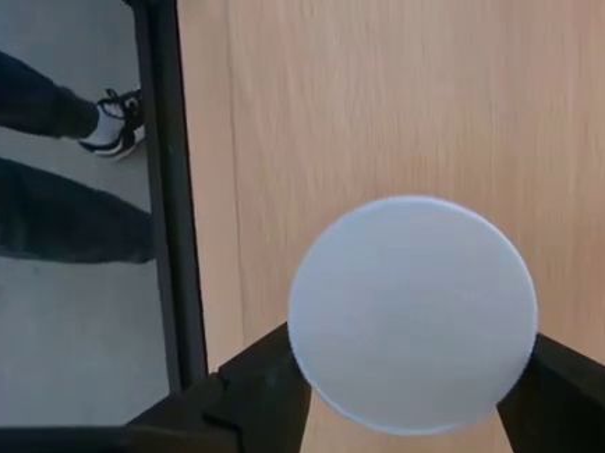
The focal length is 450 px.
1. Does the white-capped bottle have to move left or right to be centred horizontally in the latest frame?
left
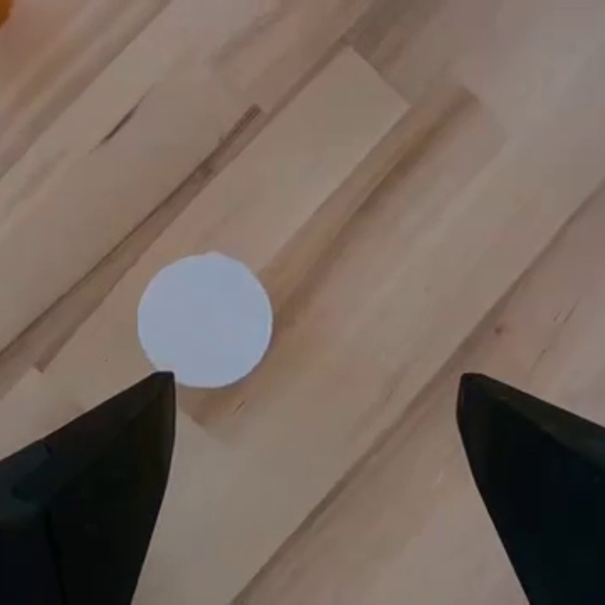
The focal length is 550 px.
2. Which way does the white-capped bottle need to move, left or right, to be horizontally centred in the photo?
right
